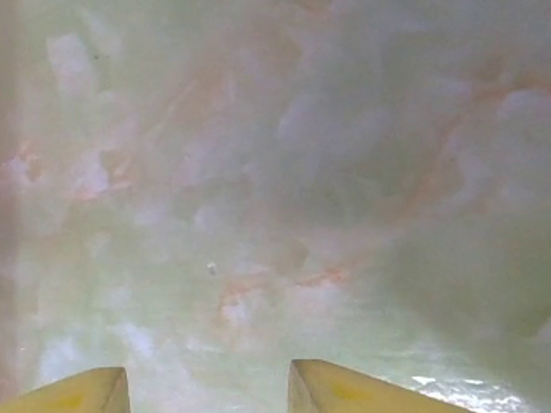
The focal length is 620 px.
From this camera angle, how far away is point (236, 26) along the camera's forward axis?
0.358 ft

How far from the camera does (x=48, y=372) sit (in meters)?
0.17

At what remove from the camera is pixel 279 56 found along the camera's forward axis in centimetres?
10.7

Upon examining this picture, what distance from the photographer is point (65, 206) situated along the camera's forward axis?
0.484 feet

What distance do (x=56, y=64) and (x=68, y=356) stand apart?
79 mm

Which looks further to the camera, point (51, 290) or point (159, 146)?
point (51, 290)

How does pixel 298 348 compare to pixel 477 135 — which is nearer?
pixel 477 135

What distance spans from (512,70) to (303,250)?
47 millimetres

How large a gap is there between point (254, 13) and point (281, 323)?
0.06 m

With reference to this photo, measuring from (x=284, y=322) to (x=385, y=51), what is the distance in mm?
55

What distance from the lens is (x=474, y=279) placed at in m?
0.10

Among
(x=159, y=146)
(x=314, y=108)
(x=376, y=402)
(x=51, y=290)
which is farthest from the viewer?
(x=51, y=290)

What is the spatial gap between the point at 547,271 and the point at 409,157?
0.03 meters

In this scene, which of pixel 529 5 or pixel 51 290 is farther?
pixel 51 290

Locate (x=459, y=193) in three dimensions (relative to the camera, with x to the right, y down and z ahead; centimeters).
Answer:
(2.8, -0.2, 9.8)

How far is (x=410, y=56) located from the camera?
9.6 cm

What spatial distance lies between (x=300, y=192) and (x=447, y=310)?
3.1cm

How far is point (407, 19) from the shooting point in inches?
3.71

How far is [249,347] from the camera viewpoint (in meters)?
0.13

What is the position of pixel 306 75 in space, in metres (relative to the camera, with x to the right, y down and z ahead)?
(0.005, -0.022, 0.105)

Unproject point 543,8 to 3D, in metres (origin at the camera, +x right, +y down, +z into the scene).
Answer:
(0.036, -0.027, 0.085)

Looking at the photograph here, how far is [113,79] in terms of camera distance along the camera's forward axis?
12.8 cm

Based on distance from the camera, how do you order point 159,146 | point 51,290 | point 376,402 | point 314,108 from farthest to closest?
point 51,290 → point 159,146 → point 314,108 → point 376,402
